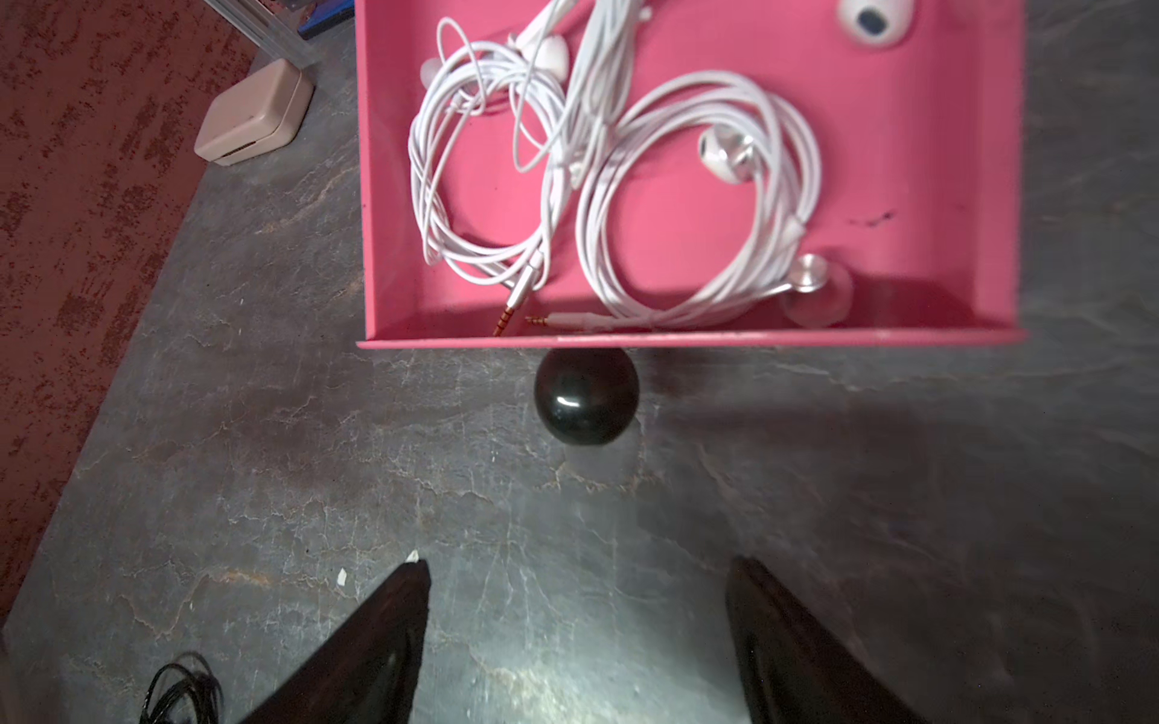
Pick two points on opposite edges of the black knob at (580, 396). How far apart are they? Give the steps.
Actual size ≈ 2.9 cm
Endpoints: (534, 396), (638, 396)
Size in pixels = 638 - 534 = 104 px
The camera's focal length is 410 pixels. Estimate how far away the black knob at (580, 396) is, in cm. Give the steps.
Distance = focal length · actual size / size in pixels = 410 · 2.9 / 104 = 11.4 cm
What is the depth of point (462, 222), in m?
0.159
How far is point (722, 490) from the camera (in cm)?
13.2
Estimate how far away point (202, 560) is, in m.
0.265
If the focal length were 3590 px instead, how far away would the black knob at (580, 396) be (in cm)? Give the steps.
Distance = focal length · actual size / size in pixels = 3590 · 2.9 / 104 = 100.1 cm
